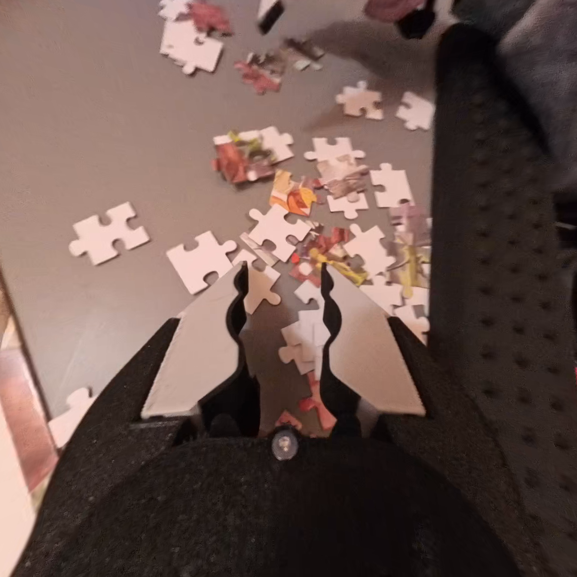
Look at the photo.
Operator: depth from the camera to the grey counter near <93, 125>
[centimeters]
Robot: About 17.2 centimeters.
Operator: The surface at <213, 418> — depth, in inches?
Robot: About 2.6 inches.
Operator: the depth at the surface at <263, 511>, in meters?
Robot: About 0.043 meters.
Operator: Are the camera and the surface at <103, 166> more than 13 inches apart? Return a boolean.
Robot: False
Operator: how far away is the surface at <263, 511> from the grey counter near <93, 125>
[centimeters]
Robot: About 24.3 centimeters.
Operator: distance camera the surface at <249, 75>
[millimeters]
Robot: About 205 millimeters.
